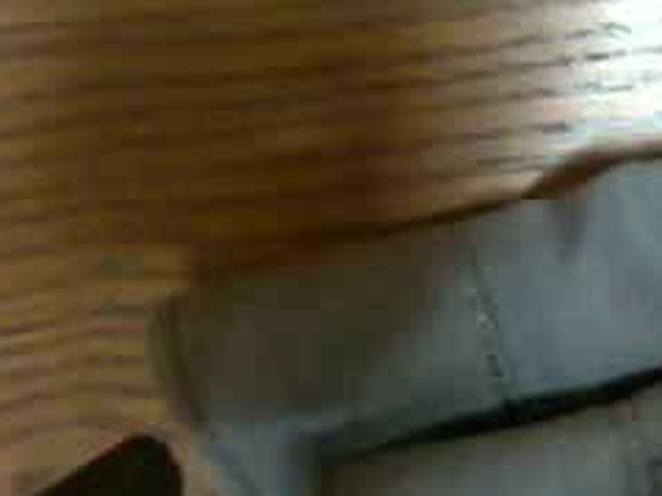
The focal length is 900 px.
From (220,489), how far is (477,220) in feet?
0.162

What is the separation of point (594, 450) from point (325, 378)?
35mm

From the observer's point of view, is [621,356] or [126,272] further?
[126,272]

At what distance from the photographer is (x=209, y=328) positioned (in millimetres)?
123

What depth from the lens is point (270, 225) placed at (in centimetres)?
12.8

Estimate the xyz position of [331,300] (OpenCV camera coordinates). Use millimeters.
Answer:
(0, 7, 118)

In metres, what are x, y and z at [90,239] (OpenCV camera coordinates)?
(-0.032, -0.002, 0.133)

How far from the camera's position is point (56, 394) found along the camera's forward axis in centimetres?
13.9

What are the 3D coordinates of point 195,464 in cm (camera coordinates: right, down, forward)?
(-1.9, 3.1, 13.9)

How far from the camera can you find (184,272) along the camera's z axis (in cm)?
13.2

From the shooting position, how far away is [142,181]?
0.424 feet

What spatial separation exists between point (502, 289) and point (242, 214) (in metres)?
0.038

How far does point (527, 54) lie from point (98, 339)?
72mm

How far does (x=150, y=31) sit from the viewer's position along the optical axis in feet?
0.407

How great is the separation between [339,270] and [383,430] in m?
0.021

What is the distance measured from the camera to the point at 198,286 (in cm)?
13.2

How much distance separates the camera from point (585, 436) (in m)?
0.107

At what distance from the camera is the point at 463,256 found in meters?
0.116

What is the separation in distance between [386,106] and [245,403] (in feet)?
0.140

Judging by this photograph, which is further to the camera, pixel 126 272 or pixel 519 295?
pixel 126 272
